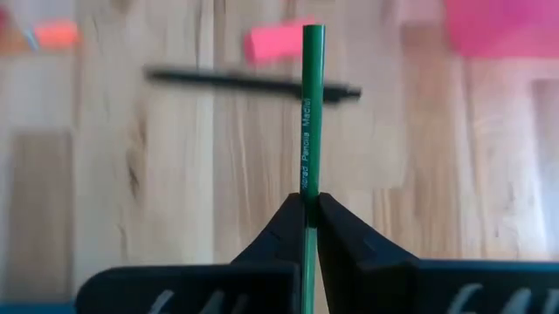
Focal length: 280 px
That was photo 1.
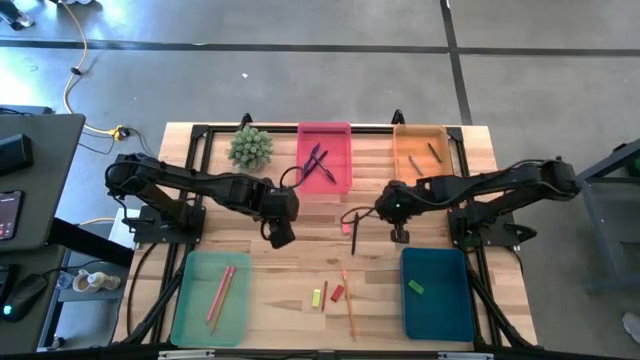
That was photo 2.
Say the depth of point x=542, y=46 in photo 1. 20.4 centimetres.
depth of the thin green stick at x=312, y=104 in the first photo 9.0 centimetres.
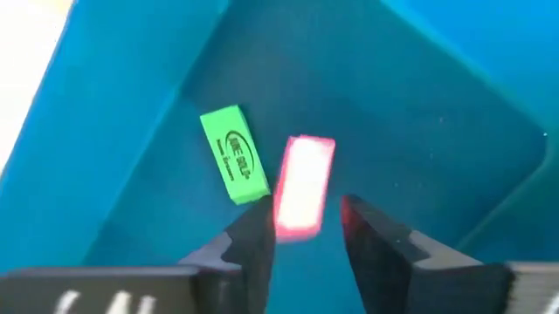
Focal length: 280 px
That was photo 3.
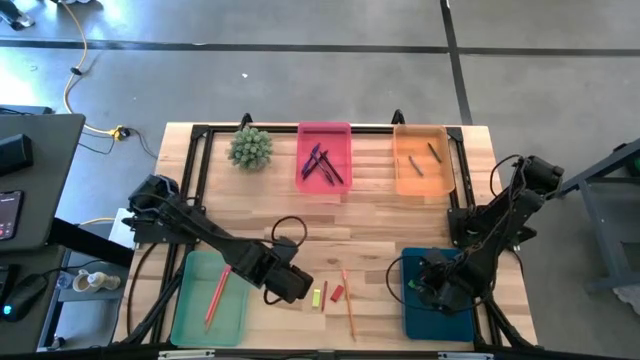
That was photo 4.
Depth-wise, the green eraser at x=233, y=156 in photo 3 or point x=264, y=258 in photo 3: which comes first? Point x=264, y=258 in photo 3.
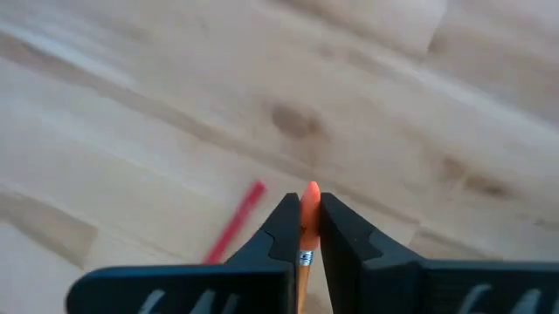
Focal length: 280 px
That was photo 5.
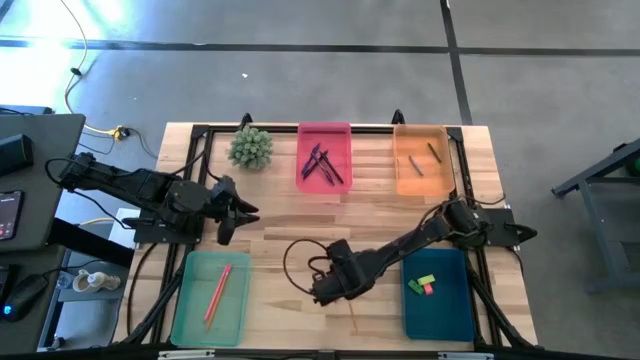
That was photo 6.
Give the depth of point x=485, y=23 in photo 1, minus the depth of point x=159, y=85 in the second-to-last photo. 2.8 centimetres.
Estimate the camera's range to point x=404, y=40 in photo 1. 20.1 centimetres.
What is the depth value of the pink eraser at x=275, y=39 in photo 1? 19.6 centimetres.
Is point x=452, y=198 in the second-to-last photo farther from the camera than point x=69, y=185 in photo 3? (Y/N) Y.
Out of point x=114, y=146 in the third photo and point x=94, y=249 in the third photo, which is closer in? Point x=114, y=146 in the third photo.
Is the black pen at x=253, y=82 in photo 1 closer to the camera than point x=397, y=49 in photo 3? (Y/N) N.
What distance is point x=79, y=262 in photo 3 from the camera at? 16.8 centimetres.
